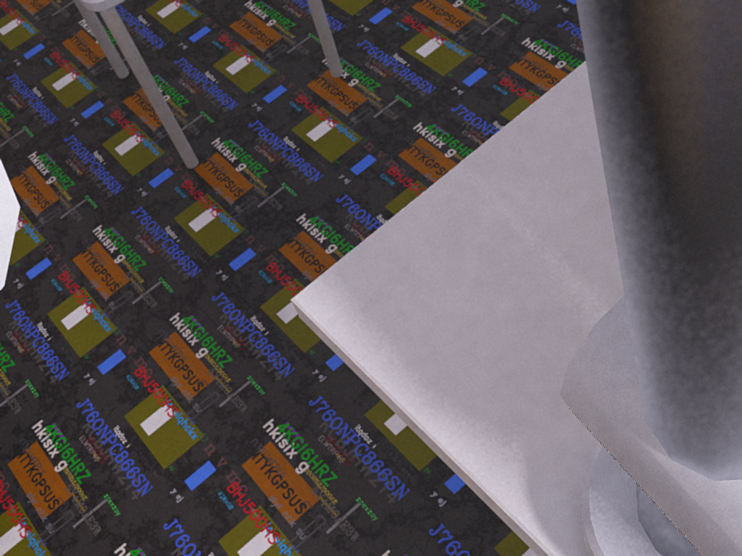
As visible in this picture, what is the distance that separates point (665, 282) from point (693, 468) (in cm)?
14.5

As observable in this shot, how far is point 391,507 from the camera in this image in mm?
1462

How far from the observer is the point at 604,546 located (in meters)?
0.468

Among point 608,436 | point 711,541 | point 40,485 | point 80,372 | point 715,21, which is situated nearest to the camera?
point 715,21

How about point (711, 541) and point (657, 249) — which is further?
point (711, 541)

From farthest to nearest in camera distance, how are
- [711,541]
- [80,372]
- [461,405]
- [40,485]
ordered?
[80,372], [40,485], [461,405], [711,541]

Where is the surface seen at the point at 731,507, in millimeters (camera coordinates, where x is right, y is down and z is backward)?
(132, 84, -337)

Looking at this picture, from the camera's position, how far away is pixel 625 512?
476mm

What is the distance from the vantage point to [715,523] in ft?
1.124

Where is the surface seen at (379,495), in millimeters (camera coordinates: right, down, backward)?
(13, 351, -1478)

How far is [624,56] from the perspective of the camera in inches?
6.44

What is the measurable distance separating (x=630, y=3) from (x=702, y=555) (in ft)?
0.951

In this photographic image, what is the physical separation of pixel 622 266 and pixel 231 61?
1.986 meters

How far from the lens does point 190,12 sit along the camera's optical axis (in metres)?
2.265

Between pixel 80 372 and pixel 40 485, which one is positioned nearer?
pixel 40 485

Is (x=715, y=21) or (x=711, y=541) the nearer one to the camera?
(x=715, y=21)

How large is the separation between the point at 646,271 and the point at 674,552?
26.3cm

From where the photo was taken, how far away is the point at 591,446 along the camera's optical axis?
1.757ft

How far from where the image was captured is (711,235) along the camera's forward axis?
19.5cm

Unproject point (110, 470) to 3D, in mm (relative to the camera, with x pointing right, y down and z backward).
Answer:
(-456, 338, -1602)

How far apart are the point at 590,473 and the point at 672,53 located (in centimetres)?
37.3

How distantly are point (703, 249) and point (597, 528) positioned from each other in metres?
0.308

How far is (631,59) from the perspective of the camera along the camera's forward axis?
0.162 meters
